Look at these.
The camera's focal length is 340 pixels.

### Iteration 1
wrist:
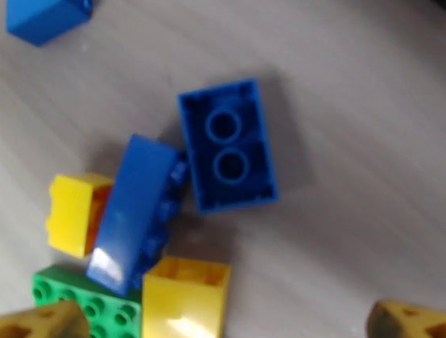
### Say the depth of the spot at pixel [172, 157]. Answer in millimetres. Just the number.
121

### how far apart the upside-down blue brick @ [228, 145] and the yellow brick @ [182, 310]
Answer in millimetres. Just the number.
69


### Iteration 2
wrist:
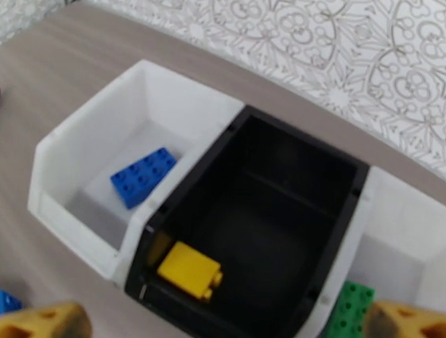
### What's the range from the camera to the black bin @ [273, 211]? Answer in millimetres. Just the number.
313

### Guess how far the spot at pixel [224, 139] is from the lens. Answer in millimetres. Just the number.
261

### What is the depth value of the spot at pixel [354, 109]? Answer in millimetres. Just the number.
419

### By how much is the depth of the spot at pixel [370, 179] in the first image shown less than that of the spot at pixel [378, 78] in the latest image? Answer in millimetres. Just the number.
223

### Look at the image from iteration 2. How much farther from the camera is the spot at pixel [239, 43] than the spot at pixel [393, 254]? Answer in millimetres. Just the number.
177

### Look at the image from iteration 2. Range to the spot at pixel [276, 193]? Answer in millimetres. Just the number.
323

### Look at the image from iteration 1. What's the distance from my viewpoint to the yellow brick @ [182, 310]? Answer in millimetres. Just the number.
122

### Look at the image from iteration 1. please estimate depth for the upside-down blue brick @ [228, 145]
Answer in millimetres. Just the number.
133

